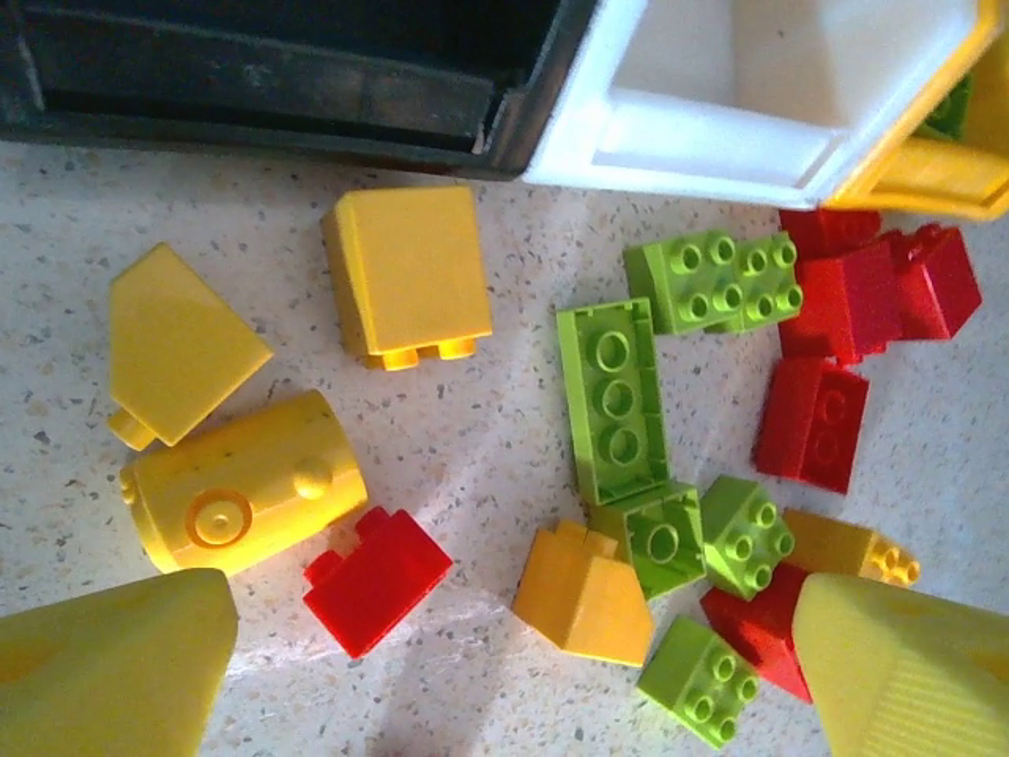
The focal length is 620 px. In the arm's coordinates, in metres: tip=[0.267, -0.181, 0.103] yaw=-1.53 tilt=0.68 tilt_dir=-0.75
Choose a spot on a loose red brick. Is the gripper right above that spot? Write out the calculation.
Loose red brick: at (376, 579)
Where the gripper would land: (380, 514)
Offset right in the picture ≈ -0.003 m
Offset up in the picture ≈ -0.015 m
Picture right, in the arm's axes = (cos(yaw), sin(yaw)) = (cos(-1.53), sin(-1.53)) = (0.041, -0.999)
Picture up, in the arm's axes = (-sin(yaw), cos(yaw)) = (0.999, 0.041)
Move = offset right × picture right + offset up × picture up = -0.003 × (0.041, -0.999) + (-0.015) × (0.999, 0.041) = (-0.015, 0.002) m
Target = tip + move = (0.267, -0.181) + (-0.015, 0.002) = (0.252, -0.179) m
Distance to move = √((-0.015)² + 0.002²) = 0.015 m
Lined up (within 0.02 m)? 0.015 < 0.02, so yes
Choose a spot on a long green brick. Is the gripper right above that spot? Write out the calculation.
Long green brick: at (612, 396)
Where the gripper would land: (380, 514)
Offset right in the picture ≈ 0.085 m
Offset up in the picture ≈ 0.027 m
Picture right, in the arm's axes = (cos(yaw), sin(yaw)) = (cos(-1.53), sin(-1.53)) = (0.041, -0.999)
Picture up, in the arm's axes = (-sin(yaw), cos(yaw)) = (0.999, 0.041)
Move = offset right × picture right + offset up × picture up = 0.085 × (0.041, -0.999) + 0.027 × (0.999, 0.041) = (0.030, -0.084) m
Target = tip + move = (0.267, -0.181) + (0.030, -0.084) = (0.297, -0.265) m
Distance to move = √(0.030² + (-0.084)²) = 0.089 m
Lined up (within 0.02 m)? 0.089 ≥ 0.02, so no
